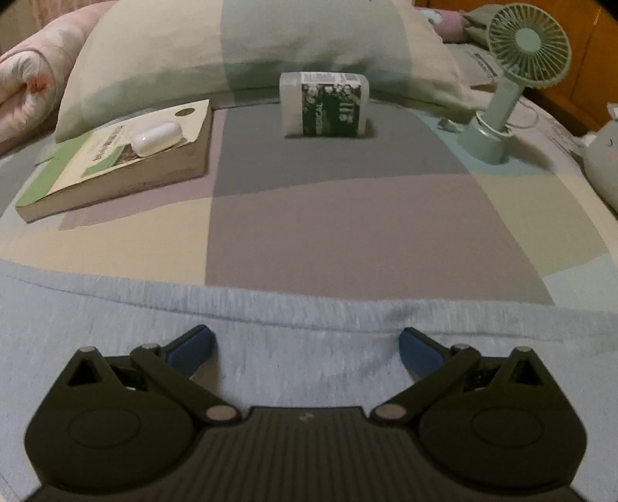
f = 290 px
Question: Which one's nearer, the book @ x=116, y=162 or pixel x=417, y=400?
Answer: Pixel x=417, y=400 is closer to the camera.

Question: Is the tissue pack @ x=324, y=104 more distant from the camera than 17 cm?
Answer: yes

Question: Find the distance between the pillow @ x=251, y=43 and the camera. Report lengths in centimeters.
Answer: About 27.9 cm from the camera.

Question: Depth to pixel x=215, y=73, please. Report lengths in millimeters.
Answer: Maybe 297 mm.

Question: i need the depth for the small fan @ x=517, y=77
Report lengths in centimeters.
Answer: It's roughly 19.9 cm from the lens.

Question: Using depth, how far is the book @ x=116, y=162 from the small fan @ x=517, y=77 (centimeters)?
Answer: Around 42.8 cm.

